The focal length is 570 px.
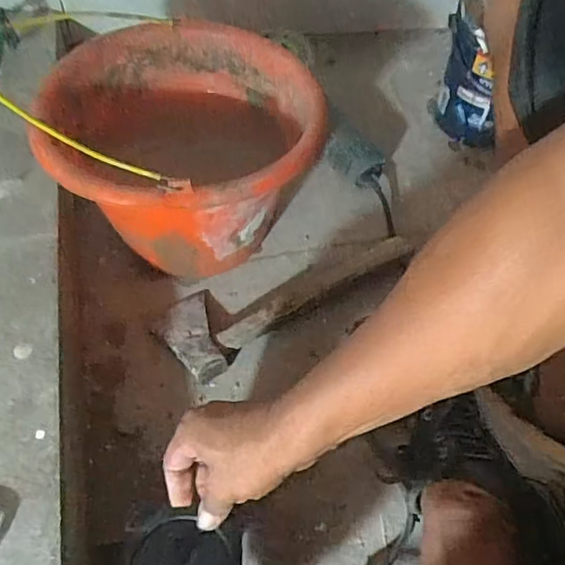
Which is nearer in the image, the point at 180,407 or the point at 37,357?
the point at 37,357

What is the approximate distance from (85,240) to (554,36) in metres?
0.538

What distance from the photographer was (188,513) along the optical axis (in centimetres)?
48.4

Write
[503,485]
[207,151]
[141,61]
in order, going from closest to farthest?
1. [503,485]
2. [141,61]
3. [207,151]

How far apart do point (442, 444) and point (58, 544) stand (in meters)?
0.319

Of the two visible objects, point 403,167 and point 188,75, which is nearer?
point 188,75

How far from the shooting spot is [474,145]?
85.5 centimetres

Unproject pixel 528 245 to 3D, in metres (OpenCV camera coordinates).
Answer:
(0.132, -0.020, 0.308)

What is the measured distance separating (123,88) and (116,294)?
242 millimetres

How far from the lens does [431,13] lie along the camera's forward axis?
1.011m

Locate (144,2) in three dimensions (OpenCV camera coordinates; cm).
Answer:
(-21.9, -44.5, 91.0)

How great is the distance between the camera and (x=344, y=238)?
0.739 metres

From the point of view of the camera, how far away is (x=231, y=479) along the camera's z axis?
41.6cm

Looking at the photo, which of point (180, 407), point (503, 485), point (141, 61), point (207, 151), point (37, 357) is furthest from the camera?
point (207, 151)

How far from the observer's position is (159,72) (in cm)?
68.3

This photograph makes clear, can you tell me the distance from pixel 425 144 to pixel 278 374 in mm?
432

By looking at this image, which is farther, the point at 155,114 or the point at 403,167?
the point at 403,167

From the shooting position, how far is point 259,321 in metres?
0.638

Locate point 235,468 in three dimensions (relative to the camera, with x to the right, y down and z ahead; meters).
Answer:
(-0.033, 0.134, 0.411)

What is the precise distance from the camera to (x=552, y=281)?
310 millimetres

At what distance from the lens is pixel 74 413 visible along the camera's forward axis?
1.929ft

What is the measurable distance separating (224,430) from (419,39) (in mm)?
845

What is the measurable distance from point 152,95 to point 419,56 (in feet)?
1.698
